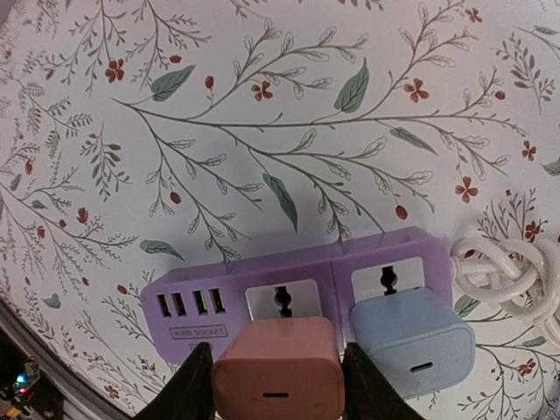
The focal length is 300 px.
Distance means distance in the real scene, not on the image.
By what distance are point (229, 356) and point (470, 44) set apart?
0.205 m

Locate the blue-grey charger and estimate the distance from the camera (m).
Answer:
(411,337), 0.085 m

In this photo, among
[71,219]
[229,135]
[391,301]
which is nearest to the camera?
[391,301]

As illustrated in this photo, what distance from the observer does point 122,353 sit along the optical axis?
185 mm

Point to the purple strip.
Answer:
(188,302)

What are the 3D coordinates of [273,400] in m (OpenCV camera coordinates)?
(-0.001, 0.060, 0.079)

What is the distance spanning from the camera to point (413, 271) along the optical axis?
0.123 metres

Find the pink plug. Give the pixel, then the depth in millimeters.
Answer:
(276, 372), 78 millimeters

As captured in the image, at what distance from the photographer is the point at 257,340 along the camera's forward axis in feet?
0.304

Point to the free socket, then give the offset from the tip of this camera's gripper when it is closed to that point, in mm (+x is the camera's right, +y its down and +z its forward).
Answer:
(282,300), offset (2, -8, 42)

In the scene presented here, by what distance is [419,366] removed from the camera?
0.278ft

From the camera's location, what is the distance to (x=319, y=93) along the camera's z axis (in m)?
0.155

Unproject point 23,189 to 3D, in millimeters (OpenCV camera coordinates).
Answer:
(-220, -14, 194)

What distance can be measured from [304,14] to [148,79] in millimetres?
106

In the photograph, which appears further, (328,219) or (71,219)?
(71,219)

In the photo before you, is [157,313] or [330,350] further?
[157,313]

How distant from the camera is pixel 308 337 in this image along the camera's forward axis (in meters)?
0.093

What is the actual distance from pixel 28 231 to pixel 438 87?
323mm

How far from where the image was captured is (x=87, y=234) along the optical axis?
0.183 metres

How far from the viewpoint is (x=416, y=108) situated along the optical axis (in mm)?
147

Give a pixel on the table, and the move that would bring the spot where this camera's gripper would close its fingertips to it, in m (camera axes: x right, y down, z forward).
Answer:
(262, 105), offset (-0.008, -0.108, 0.067)

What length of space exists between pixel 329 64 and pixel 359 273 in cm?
11.2
